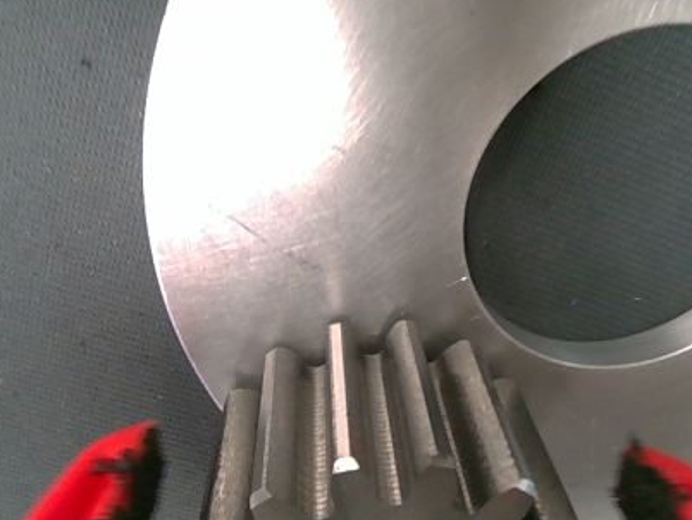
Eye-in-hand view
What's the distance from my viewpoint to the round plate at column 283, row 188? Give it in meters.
The camera is 0.093 m from the round plate at column 283, row 188.
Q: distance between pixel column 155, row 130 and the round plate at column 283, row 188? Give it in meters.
Looks like 0.019 m.
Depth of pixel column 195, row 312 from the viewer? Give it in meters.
Roughly 0.101 m.
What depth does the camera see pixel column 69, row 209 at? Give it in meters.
Maybe 0.100 m.
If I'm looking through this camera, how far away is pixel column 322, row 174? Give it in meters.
I'd say 0.093 m.
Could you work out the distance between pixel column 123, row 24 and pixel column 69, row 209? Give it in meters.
0.028 m or so.
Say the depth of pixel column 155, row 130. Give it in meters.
Estimated at 0.090 m.
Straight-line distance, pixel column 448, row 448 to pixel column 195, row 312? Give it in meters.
That's roughly 0.045 m.
